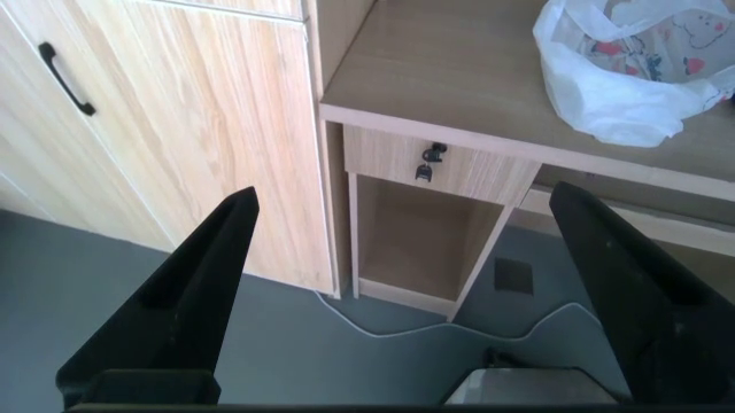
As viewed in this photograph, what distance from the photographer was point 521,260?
118.0cm

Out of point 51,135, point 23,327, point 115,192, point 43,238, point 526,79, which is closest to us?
point 526,79

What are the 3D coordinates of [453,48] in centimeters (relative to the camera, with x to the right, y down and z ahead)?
(14.7, -28.3, 62.8)

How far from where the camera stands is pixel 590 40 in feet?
2.056

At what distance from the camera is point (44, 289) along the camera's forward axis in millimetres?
1113

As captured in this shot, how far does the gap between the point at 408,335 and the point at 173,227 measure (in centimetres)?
68.2

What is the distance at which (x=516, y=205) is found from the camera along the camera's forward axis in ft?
2.023

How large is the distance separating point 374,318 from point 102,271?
2.777 ft

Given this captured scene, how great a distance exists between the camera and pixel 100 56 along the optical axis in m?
0.557

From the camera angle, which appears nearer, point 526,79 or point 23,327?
point 526,79

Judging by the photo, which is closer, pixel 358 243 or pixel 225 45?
pixel 225 45

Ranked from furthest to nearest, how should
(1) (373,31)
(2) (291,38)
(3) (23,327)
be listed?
1. (3) (23,327)
2. (1) (373,31)
3. (2) (291,38)

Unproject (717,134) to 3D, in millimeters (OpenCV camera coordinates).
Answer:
(491, -116, 522)

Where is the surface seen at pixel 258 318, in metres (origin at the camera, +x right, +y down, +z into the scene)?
(-0.305, 0.291, 1.078)

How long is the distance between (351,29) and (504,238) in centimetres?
86.6

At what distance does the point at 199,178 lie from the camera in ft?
2.431

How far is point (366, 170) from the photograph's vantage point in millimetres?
633

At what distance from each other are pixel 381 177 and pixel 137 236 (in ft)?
2.543

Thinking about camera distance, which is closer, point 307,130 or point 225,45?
point 225,45

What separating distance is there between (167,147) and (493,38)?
0.618 m

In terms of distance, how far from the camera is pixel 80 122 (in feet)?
2.274

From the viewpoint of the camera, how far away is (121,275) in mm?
1144

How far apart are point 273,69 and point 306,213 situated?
12.30 inches
